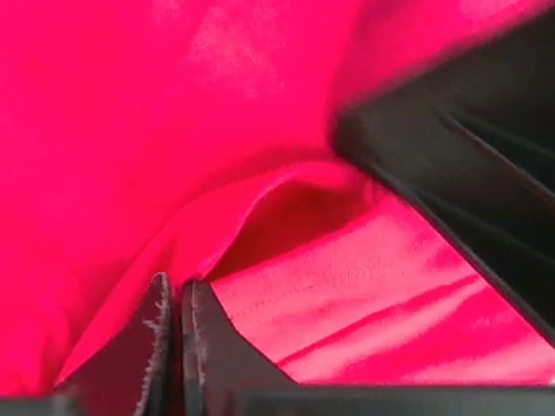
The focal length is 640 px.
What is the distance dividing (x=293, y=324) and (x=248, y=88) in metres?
0.064

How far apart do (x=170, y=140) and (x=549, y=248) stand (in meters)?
0.086

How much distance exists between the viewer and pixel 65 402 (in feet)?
0.107

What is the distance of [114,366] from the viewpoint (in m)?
0.087

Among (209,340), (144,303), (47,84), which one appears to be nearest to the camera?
(209,340)

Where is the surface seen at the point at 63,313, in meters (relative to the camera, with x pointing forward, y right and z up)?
(0.154, -0.054, -0.026)

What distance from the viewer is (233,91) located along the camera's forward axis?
157mm

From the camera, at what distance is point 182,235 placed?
0.514ft

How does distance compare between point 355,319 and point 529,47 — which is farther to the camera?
point 355,319

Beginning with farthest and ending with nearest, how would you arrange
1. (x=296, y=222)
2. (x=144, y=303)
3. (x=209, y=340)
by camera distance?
(x=296, y=222) > (x=144, y=303) > (x=209, y=340)

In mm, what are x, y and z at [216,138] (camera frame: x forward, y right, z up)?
(159, -16, 17)

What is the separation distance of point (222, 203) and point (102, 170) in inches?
1.20

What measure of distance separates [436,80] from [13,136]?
0.094 meters

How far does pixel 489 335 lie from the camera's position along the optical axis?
19.8 centimetres

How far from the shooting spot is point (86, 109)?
14.8 cm

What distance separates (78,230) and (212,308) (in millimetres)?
52

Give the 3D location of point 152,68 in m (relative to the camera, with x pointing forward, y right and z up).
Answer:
(0.151, -0.030, 0.034)

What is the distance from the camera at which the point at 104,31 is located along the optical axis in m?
0.146

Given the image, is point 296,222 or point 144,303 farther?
point 296,222

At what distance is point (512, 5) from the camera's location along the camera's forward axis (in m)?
0.180

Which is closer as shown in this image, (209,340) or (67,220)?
(209,340)

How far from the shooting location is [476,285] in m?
0.193
